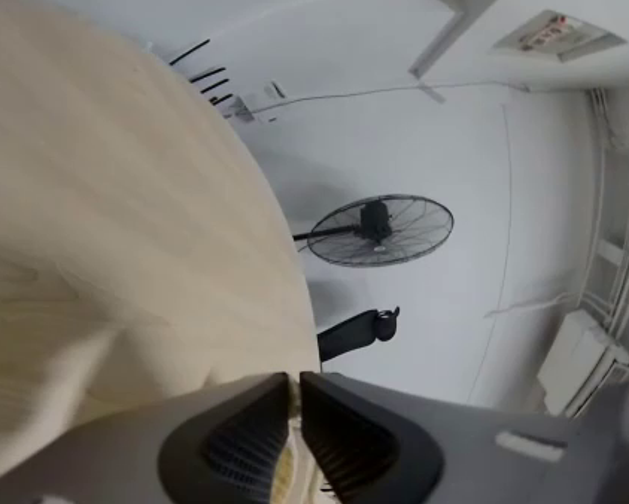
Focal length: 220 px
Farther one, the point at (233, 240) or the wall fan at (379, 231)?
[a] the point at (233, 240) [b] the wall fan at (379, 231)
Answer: [b]
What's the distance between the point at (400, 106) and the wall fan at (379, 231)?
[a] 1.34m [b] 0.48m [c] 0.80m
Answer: [c]
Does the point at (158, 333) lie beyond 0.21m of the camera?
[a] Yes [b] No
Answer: [b]
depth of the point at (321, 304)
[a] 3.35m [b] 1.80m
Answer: [b]
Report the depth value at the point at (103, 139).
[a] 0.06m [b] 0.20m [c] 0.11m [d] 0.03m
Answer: [c]
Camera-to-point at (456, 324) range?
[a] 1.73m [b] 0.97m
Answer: [a]
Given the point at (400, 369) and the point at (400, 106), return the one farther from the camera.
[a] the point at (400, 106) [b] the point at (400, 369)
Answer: [b]
